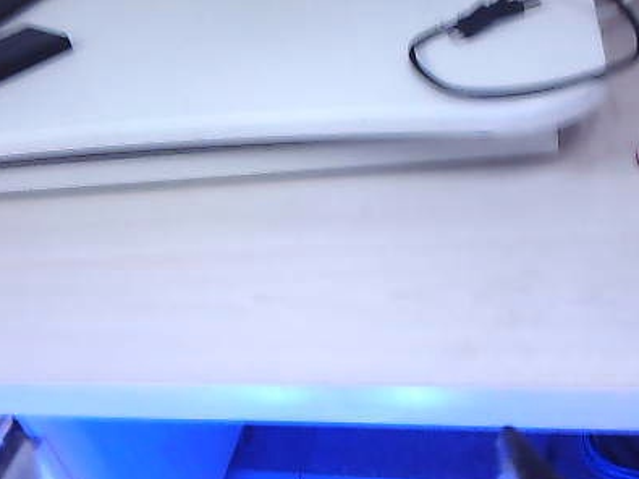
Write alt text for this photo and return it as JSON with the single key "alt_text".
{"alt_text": "Blurry view of a pale tabletop with a flat white object and a black cable on it, and blue light below the table's edge."}

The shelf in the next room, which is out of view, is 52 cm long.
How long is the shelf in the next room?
52 cm

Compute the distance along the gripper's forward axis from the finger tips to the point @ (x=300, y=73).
0.365 m.

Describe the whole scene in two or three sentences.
A pale tabletop fills most of the blurry, overexposed view, with a flat white object lying across the far part of it. A black cable with a plug curls over the right side of the white object, and a dark object pokes in at the upper left. Below the table's near edge, the area is lit bright blue.

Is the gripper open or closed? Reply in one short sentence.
The gripper looks open, with its tips apart at the bottom corners.

